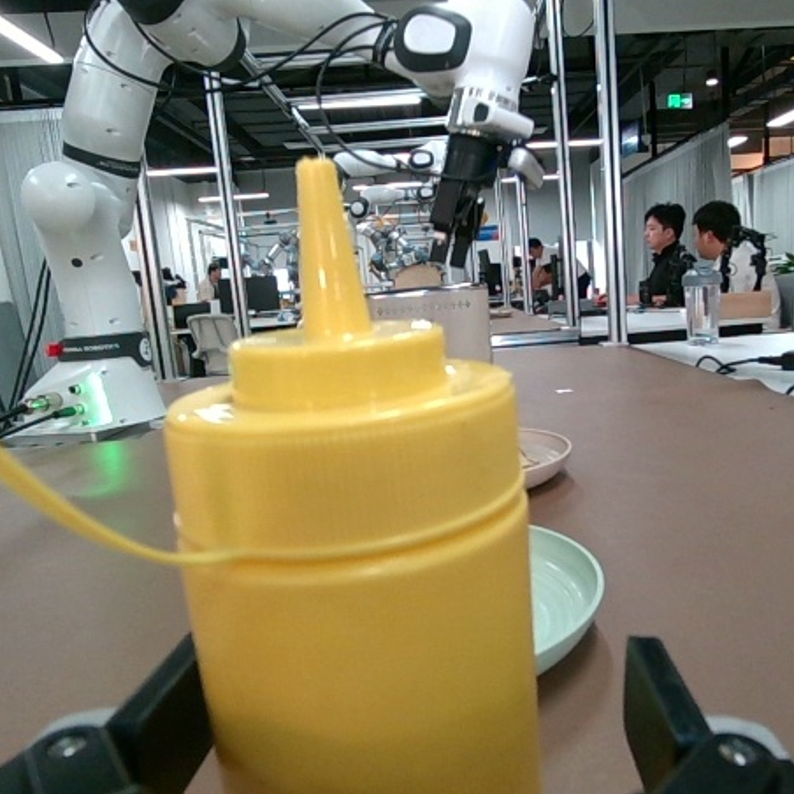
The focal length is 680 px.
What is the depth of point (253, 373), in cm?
10.1
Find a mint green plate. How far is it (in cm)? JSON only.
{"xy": [570, 596], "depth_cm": 36.3}
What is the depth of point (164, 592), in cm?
43.4
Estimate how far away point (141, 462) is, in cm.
80.9
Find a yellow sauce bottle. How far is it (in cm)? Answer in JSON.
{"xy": [350, 596], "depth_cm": 9.7}
